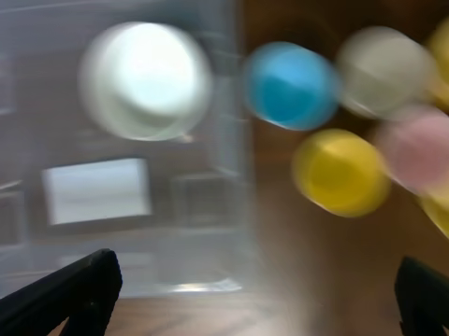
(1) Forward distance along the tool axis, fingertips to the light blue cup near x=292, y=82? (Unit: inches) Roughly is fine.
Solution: 9 in in the pointing direction.
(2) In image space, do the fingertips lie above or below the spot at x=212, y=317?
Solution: The fingertips appear above the spot at x=212, y=317 in the shot.
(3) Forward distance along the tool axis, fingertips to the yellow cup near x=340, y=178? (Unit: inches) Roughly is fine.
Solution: 8 in in the pointing direction.
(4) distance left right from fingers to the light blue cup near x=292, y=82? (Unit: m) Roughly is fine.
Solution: Close to 0.04 m right.
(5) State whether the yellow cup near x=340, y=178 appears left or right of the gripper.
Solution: From what I can see, right.
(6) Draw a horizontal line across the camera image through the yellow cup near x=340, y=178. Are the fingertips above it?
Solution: No.
